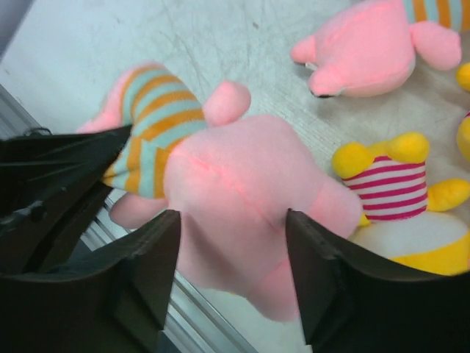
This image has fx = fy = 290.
Q: Which side of centre, right or left, is the only one the pink-striped shirt located at <392, 189> is present in? Return JSON.
A: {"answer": "right"}
Q: Turning the picture 90 degrees clockwise into portrait, which half would hold the pink-striped shirt located at <392, 189>, the top or bottom? Return JSON.
A: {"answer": "bottom"}
